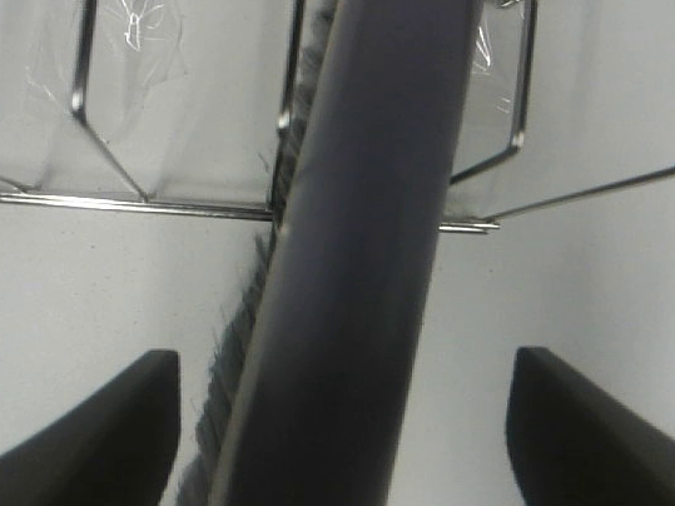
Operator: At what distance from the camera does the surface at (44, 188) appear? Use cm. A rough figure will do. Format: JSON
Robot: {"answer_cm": 20}
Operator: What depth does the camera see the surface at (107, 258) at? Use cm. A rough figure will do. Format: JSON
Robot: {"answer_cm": 21}
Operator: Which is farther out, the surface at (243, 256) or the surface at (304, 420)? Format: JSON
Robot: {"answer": "surface at (243, 256)"}
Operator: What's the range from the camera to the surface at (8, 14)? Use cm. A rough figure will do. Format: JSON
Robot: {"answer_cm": 20}
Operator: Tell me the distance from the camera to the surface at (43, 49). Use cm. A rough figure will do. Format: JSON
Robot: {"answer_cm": 20}
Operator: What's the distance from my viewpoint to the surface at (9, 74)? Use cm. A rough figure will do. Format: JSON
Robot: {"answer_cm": 20}
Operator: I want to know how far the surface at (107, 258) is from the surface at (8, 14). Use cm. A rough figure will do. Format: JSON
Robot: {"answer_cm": 8}
